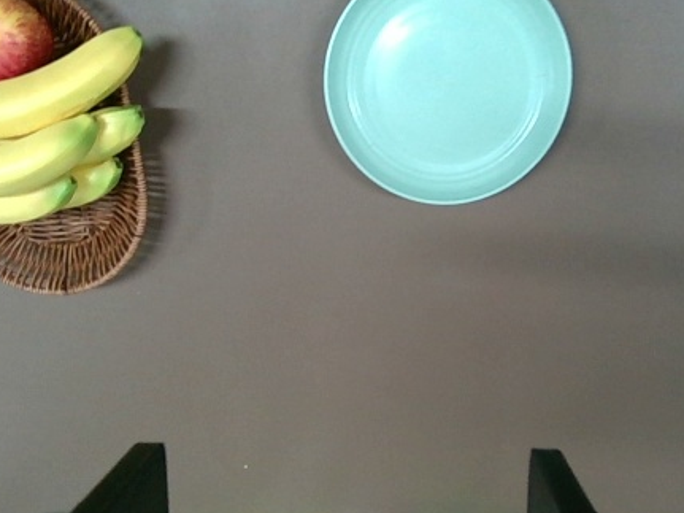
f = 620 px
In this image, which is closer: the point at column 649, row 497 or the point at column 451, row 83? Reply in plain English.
That's the point at column 451, row 83.

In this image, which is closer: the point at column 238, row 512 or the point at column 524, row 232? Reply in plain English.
That's the point at column 524, row 232.

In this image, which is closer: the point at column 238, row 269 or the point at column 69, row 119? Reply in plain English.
That's the point at column 69, row 119.

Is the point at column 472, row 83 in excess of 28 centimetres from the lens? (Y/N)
Y

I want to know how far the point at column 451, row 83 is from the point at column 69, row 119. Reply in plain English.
About 30.3 centimetres.

